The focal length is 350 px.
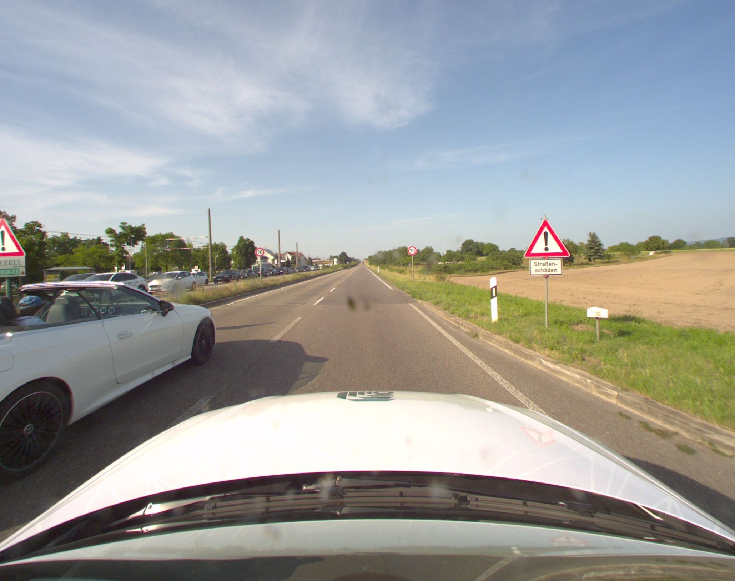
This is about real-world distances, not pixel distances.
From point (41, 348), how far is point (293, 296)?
1463 cm

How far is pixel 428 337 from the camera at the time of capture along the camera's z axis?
24.0ft

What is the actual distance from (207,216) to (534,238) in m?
58.0

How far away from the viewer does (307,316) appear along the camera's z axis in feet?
33.8

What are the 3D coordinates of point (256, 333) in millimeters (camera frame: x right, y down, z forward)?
(-2558, 953, 8007)

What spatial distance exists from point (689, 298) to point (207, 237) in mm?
57867

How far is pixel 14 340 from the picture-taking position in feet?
8.47

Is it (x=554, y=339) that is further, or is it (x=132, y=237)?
(x=132, y=237)

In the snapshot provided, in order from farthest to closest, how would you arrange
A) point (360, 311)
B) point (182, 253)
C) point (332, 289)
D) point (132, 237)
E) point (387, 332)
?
point (182, 253) → point (132, 237) → point (332, 289) → point (360, 311) → point (387, 332)

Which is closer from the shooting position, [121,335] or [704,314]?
[121,335]

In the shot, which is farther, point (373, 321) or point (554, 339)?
point (373, 321)

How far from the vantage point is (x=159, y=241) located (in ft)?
213

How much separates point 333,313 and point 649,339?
7.72 metres

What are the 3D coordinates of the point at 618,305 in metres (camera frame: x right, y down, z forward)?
(9.97, 0.56, 14.17)

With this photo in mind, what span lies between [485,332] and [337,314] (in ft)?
16.3

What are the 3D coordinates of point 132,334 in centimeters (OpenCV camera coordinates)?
(-257, 47, 378)

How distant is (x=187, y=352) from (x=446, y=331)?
17.3 ft

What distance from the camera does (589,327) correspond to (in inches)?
274

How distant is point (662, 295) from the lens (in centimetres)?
1775

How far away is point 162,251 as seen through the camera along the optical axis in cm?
6575

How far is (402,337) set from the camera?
738 cm

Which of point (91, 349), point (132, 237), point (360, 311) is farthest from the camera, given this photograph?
point (132, 237)

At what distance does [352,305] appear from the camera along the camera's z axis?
1299 cm
